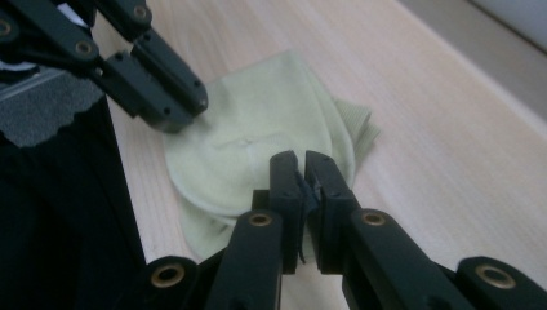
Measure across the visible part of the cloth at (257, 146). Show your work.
Real span ≈ 8.8 cm
Edge pixels: (174, 186), (348, 103)
Span in pixels = sqrt((348 - 174)^2 + (186 - 103)^2) = 193 px
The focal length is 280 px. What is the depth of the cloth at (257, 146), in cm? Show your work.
Distance = focal length * real span / span in pixels = 280 * 8.8 / 193 = 12.8 cm
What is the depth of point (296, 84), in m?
0.132
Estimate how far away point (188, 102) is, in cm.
12.7
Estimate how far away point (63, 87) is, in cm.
109.5
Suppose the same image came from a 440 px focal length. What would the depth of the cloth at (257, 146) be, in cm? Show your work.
Distance = focal length * real span / span in pixels = 440 * 8.8 / 193 = 20.1 cm
